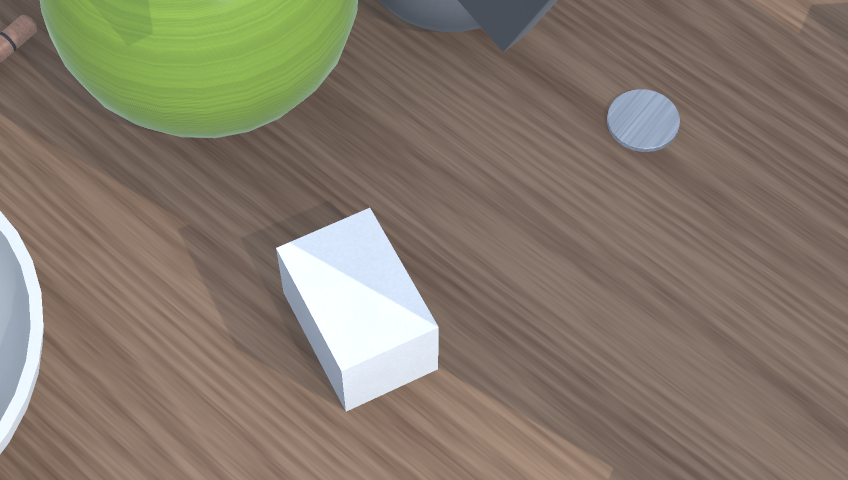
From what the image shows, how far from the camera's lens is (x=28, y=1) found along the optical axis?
458 mm

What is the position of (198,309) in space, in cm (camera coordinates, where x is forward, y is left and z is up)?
(40.6, 5.9, -1.8)

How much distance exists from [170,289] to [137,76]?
0.195 ft

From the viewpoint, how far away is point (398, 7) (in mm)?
426

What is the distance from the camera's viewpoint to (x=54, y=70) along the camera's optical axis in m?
0.445

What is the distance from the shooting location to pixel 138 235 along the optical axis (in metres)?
0.417

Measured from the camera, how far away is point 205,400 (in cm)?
39.3

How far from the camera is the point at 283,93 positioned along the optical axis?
1.302ft

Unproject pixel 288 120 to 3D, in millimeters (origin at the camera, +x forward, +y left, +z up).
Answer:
(436, 38, 34)

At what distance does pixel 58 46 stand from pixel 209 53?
1.79 inches

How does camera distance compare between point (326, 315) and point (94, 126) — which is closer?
point (326, 315)

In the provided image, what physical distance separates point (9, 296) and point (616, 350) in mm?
154

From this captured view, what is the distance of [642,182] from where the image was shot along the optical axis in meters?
0.426

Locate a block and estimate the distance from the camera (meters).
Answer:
[358,308], 0.379 meters

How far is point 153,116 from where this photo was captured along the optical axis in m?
0.396

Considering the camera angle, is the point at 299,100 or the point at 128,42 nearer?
the point at 128,42

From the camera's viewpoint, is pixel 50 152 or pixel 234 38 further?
pixel 50 152

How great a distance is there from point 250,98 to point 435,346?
0.256 feet
